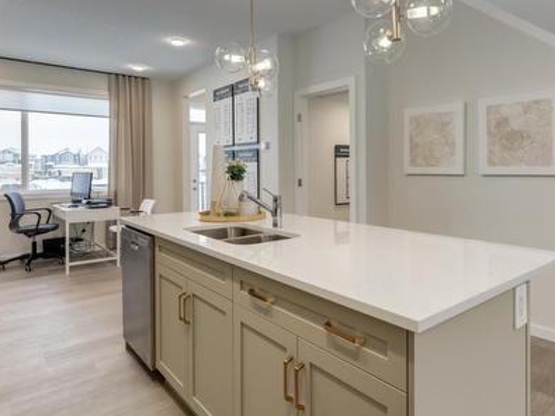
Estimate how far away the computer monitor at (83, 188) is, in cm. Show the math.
Opposite edges: (80, 172), (80, 201)
True span ≈ 39.9 cm
Span in pixels = 201 − 172 = 29 px
Focal length ≈ 400 px
Depth = focal length × true span ÷ span in pixels = 400 × 39.9 ÷ 29 = 550.3 cm
